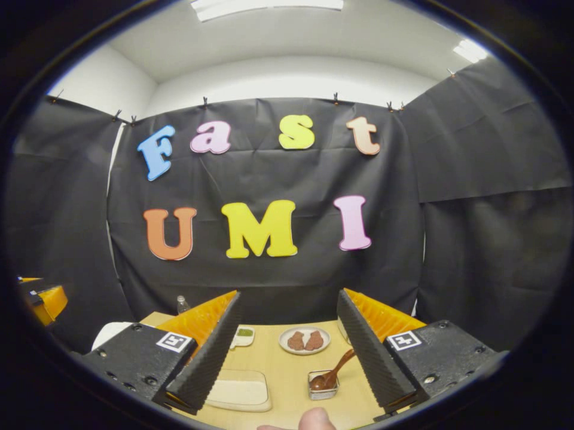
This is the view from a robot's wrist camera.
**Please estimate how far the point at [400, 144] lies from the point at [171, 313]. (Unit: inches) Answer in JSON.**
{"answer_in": 74.6}

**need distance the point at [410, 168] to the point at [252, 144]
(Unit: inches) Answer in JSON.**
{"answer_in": 39.1}

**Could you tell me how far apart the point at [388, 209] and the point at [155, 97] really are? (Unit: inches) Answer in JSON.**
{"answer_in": 81.8}

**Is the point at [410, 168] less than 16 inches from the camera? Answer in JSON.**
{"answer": false}

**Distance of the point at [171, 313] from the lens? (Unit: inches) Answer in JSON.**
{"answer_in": 32.5}

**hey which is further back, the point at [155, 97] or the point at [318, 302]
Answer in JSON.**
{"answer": "point at [155, 97]"}

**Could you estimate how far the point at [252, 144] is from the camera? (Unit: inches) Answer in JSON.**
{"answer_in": 39.7}

